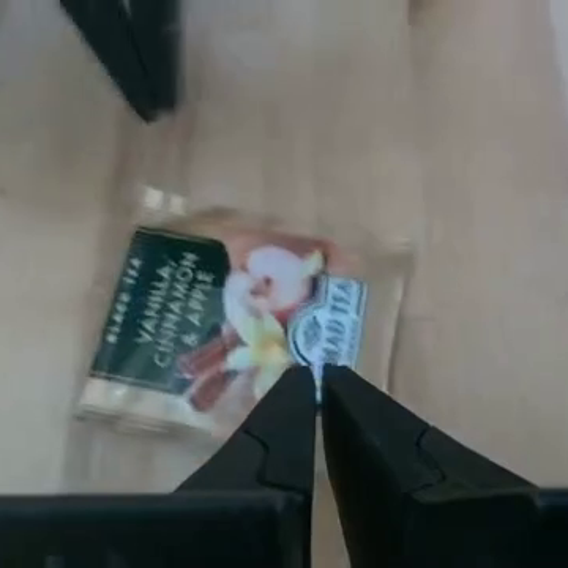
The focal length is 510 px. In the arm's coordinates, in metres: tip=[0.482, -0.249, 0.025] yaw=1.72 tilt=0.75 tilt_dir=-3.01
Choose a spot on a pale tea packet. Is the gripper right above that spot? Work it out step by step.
Pale tea packet: at (229, 322)
Where the gripper would land: (305, 397)
Gap right in the image ≈ -0.020 m
Gap up in the image ≈ 0.020 m
Image right, in the arm's axes = (cos(yaw), sin(yaw)) = (cos(1.72), sin(1.72)) = (-0.149, 0.989)
Image up, in the arm's axes = (-sin(yaw), cos(yaw)) = (-0.989, -0.149)
Move = gap right × image right + gap up × image up = -0.020 × (-0.149, 0.989) + 0.020 × (-0.989, -0.149) = (-0.017, -0.023) m
Goal = tip + move = (0.482, -0.249) + (-0.017, -0.023) = (0.465, -0.272) m
Length of the move = √((-0.017)² + (-0.023)²) = 0.029 m
Lined up (within 0.02 m)? 0.029 ≥ 0.02, so no
